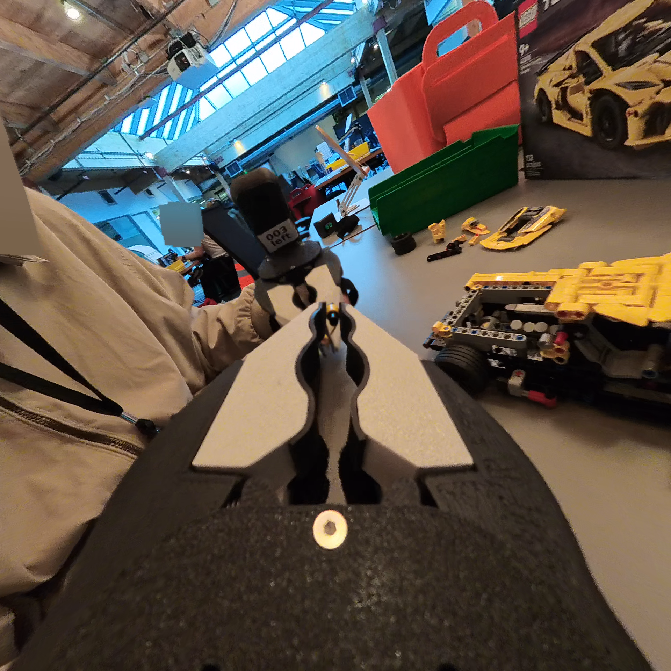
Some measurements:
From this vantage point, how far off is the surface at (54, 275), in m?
0.292 metres
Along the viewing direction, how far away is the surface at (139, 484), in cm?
6.0 centimetres
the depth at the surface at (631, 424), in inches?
6.8 inches
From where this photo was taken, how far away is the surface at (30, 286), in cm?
27.4 centimetres
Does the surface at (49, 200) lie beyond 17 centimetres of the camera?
yes
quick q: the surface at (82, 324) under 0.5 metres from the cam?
yes
